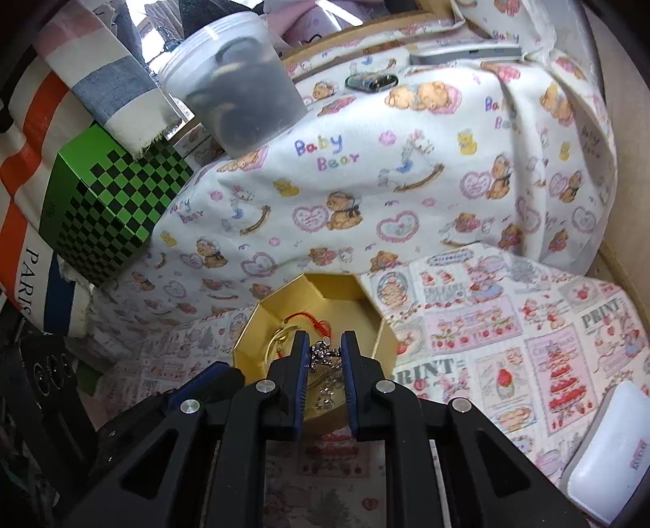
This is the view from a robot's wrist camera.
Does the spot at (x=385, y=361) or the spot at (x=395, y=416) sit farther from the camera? I'd go with the spot at (x=385, y=361).
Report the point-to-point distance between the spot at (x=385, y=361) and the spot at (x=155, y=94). They're about 0.320m apart.
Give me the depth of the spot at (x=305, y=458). Roughly 0.144m from the viewpoint.
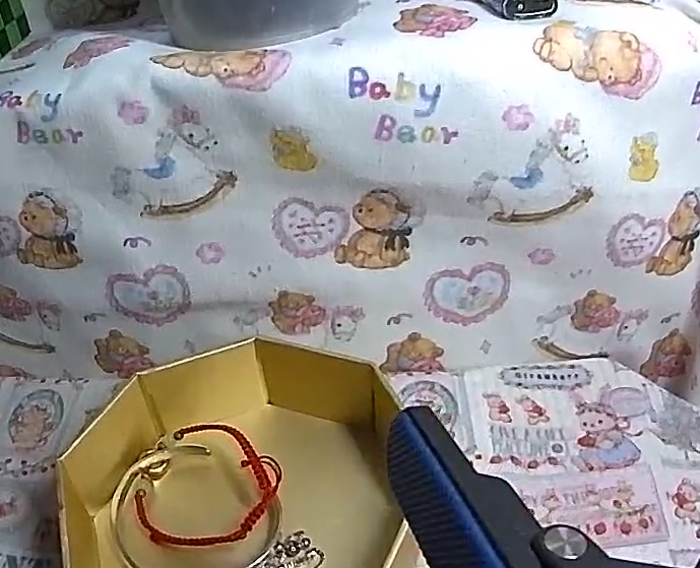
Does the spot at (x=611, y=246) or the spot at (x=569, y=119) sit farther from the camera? I'd go with the spot at (x=611, y=246).
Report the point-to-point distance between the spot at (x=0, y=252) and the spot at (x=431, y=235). They're about 0.177m apart.
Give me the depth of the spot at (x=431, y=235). Roughly 0.236m from the viewpoint.
